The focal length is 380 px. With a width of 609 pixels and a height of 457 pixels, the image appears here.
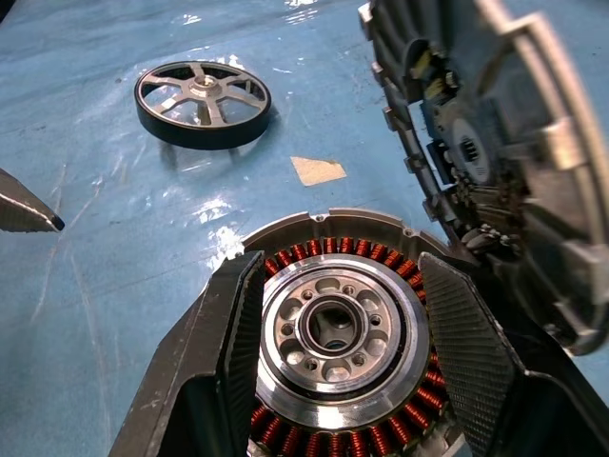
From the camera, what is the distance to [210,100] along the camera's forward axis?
0.232 m

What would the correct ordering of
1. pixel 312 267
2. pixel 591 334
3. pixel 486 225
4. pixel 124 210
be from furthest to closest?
pixel 124 210 → pixel 312 267 → pixel 486 225 → pixel 591 334

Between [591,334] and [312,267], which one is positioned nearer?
[591,334]

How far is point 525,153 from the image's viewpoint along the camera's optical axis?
61mm

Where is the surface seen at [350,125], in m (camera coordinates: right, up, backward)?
(0.033, 0.068, -0.246)

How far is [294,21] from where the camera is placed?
0.366 m

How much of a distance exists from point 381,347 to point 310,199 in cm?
10.4

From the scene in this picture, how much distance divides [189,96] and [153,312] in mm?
134

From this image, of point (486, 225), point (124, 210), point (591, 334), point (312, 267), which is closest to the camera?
point (591, 334)

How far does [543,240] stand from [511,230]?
0.014 meters

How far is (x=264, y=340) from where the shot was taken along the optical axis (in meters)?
0.121

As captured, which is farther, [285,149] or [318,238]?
[285,149]

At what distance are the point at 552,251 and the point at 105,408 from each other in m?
0.160

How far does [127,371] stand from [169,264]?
0.052 meters

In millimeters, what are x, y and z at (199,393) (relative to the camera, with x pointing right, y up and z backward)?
(-17, -27, -61)

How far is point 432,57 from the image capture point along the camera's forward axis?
8.1 centimetres

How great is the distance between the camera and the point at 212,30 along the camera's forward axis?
378 millimetres

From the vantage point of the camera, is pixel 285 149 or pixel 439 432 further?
pixel 285 149

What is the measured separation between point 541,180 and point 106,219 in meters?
0.212

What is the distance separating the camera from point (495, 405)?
0.064 meters

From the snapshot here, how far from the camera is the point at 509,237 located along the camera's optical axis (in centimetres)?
8.0

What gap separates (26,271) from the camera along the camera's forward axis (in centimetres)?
19.4

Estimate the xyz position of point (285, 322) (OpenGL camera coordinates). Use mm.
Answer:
(-5, -31, -125)
